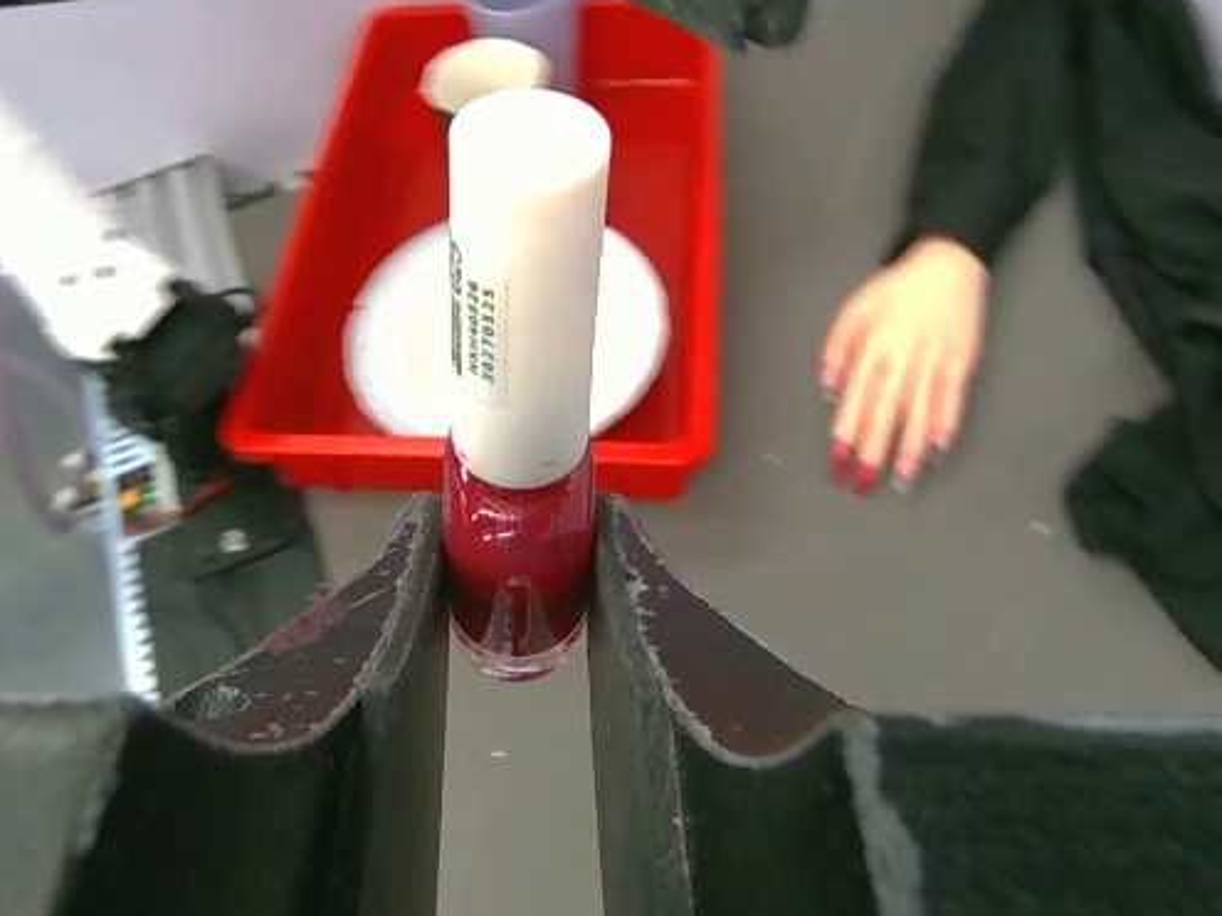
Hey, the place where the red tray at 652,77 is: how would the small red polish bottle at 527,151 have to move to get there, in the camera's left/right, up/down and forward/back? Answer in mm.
90 mm to the right / 241 mm up / 741 mm forward
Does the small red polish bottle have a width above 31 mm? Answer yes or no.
No
